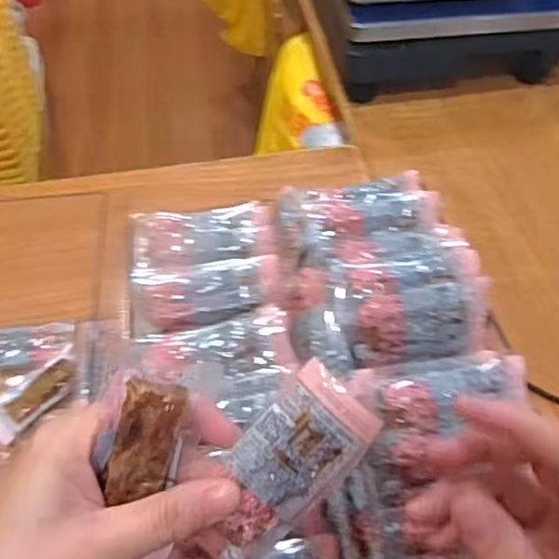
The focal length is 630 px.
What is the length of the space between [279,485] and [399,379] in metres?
0.118

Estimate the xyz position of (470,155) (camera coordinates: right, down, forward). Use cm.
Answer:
(21.9, -14.2, 71.9)

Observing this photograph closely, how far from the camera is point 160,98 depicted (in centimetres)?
207.7

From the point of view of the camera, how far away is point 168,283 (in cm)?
38.2

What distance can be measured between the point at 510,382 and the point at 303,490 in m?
0.146

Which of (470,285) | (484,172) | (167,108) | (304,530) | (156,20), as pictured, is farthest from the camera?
(156,20)

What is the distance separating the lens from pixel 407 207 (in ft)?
1.405

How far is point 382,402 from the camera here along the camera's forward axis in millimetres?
334

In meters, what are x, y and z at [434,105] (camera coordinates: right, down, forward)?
(0.191, -0.214, 0.775)

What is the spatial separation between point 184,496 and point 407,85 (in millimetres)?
672

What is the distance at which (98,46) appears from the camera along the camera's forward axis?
2.345 m

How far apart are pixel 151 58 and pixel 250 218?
2004mm

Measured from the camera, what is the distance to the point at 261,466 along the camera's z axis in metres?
0.250

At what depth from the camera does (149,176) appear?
0.729 meters

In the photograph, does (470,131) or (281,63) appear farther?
(281,63)

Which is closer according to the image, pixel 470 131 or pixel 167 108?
pixel 470 131

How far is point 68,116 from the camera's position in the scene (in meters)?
2.081

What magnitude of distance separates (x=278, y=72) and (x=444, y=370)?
877 millimetres

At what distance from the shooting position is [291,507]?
0.827ft

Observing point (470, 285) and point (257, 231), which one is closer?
point (470, 285)

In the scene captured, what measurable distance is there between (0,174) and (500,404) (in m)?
1.230

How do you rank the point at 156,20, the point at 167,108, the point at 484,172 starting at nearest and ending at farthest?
1. the point at 484,172
2. the point at 167,108
3. the point at 156,20

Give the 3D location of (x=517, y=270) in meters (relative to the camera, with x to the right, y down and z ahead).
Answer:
(0.228, -0.008, 0.603)
